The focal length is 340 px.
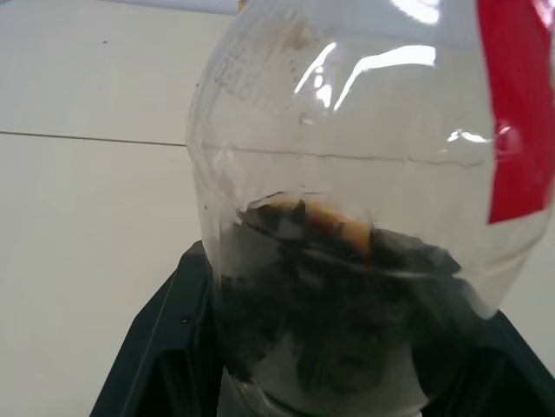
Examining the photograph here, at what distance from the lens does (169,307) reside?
0.065 m

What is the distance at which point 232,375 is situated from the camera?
0.070 metres

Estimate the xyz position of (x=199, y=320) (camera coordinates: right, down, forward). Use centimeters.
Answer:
(-1.4, 2.0, 6.3)

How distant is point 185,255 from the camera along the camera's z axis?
0.254ft

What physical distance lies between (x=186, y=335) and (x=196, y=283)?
0.45 inches

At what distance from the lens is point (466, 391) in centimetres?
6.7

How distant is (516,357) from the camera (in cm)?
6.3

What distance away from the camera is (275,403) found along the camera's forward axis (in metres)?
0.066

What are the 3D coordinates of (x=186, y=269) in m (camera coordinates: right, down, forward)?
(-0.019, 0.013, 0.073)

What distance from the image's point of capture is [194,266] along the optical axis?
0.239 feet

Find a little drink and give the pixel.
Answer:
[329, 295]

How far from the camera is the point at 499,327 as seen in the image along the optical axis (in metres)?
0.069
